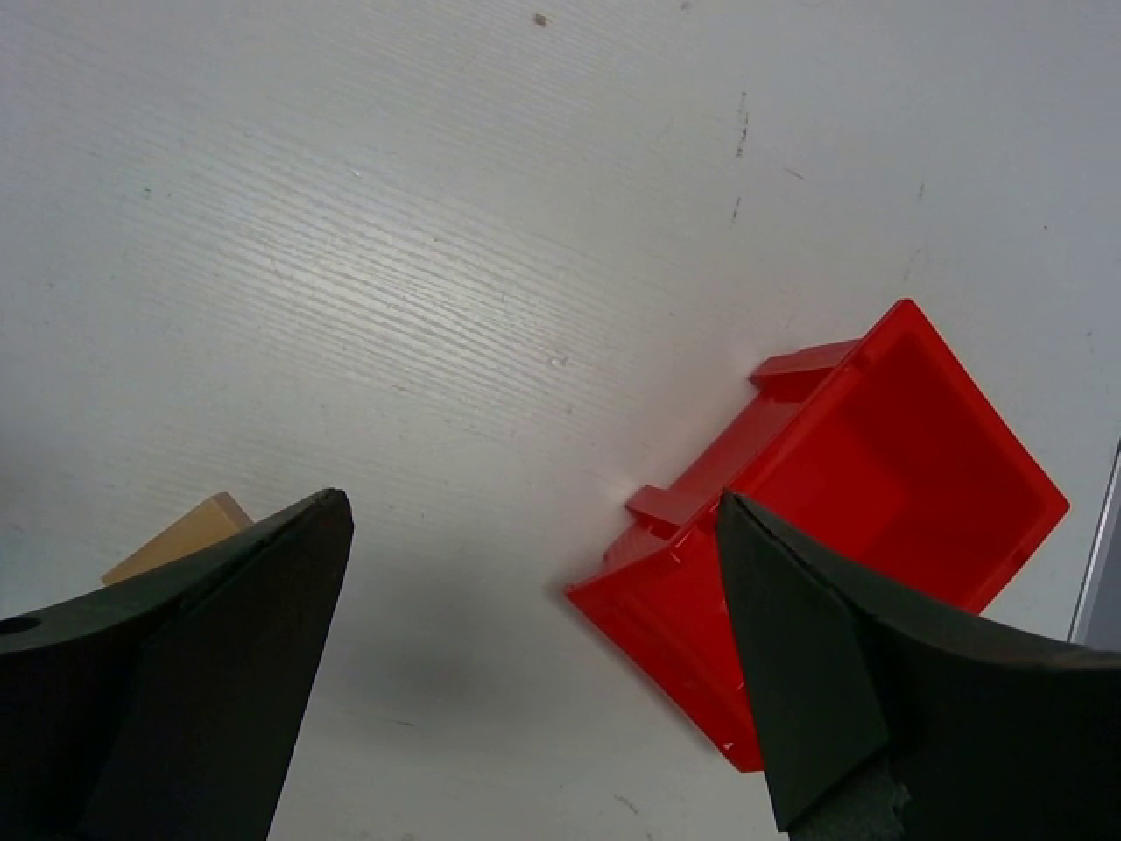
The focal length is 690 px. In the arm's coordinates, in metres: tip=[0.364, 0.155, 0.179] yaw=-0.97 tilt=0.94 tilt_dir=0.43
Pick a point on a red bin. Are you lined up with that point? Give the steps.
Red bin: pixel (869, 442)
Where the gripper would land, going straight down: (468, 477)
Error right in the picture ≈ 0.201 m
Error up in the picture ≈ 0.017 m
Picture right, in the arm's axes = (cos(yaw), sin(yaw)) = (cos(-0.97), sin(-0.97)) = (0.565, -0.825)
Picture up, in the arm's axes = (-sin(yaw), cos(yaw)) = (0.825, 0.565)
Move = error right × picture right + error up × picture up = 0.201 × (0.565, -0.825) + 0.017 × (0.825, 0.565) = (0.128, -0.156) m
Target = tip + move = (0.364, 0.155) + (0.128, -0.156) = (0.492, -0.001) m
Distance to move = √(0.128² + (-0.156)²) = 0.202 m
Lined up (within 0.02 m)? 0.202 ≥ 0.02, so no
